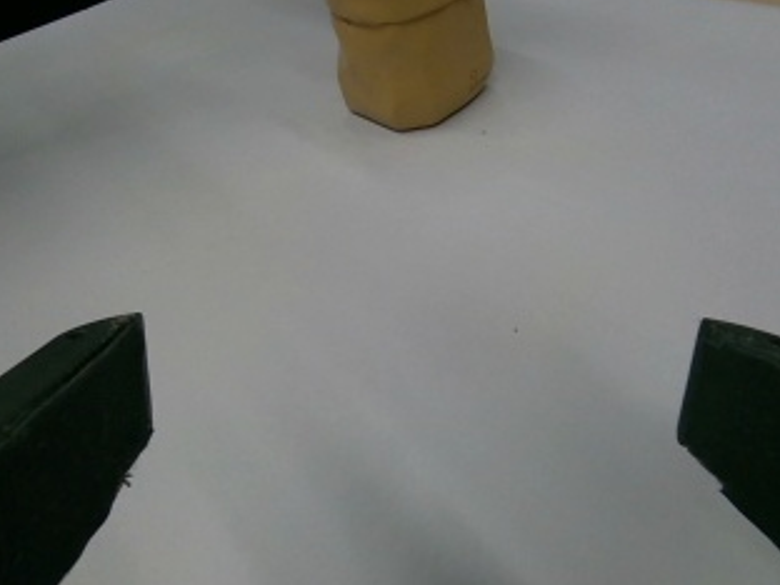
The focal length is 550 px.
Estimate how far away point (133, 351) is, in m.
0.084
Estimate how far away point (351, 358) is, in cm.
19.8
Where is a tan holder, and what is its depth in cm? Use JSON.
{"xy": [411, 53], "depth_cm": 25.7}
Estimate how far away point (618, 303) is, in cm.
19.5
